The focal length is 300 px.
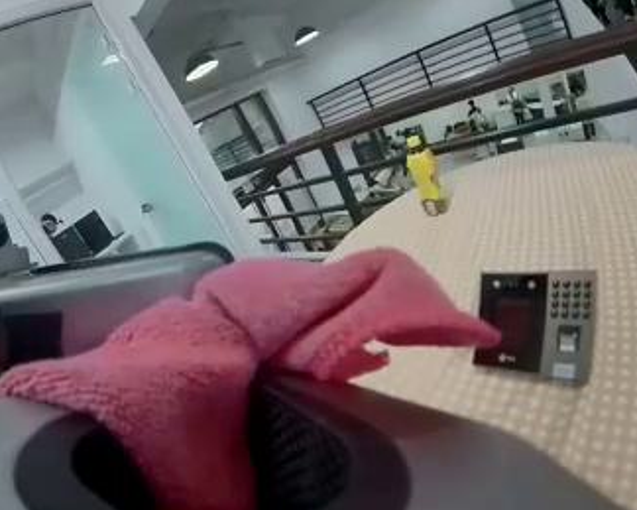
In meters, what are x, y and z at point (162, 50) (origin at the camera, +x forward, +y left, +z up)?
(4.270, 2.776, 3.944)

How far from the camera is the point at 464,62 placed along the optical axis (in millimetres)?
6791

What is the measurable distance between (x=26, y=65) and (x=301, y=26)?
24.549ft

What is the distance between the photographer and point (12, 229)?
3.500 feet

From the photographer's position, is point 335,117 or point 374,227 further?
point 335,117

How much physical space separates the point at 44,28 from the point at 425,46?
27.512 feet

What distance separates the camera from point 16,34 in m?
0.935

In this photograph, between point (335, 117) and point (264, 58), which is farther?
point (335, 117)

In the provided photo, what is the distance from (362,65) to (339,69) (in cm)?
74.7

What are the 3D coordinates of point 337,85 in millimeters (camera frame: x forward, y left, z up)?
(8409, -811, 5084)

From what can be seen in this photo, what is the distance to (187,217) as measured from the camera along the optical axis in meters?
2.430

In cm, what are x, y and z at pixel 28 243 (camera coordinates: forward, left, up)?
(114.6, 159.8, 0.8)

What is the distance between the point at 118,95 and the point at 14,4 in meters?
1.078

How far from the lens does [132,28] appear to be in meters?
1.530

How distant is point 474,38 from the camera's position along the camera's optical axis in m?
6.302

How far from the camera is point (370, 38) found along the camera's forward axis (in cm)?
713.2

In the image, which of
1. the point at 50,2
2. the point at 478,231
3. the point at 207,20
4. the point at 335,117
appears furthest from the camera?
the point at 335,117

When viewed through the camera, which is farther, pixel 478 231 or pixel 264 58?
pixel 264 58

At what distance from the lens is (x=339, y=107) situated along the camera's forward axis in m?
8.663

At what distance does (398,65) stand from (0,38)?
8.675 meters

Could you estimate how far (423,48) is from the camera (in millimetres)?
6834

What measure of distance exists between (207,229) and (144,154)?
88.0 cm

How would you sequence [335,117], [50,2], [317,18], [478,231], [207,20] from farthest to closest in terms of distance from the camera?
[335,117] → [317,18] → [207,20] → [50,2] → [478,231]
